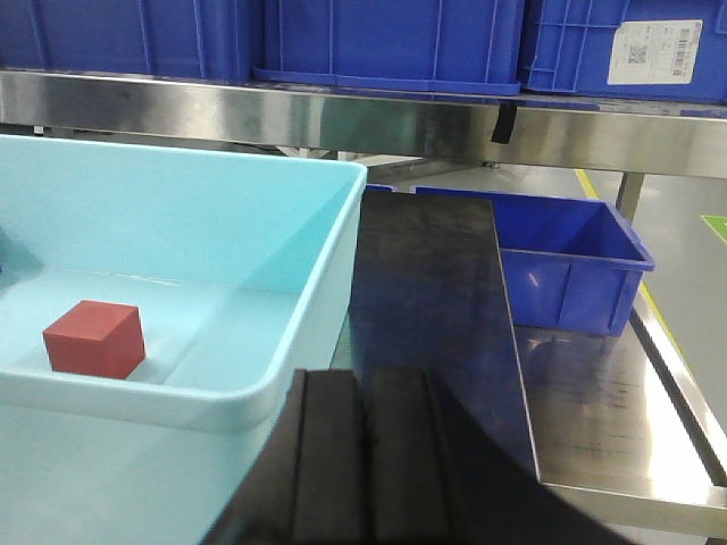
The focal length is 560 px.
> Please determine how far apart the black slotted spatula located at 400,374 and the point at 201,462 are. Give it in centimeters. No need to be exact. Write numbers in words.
not in view
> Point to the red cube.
95,337
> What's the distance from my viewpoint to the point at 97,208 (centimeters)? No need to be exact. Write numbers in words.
forty-one centimetres
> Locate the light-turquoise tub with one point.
308,341
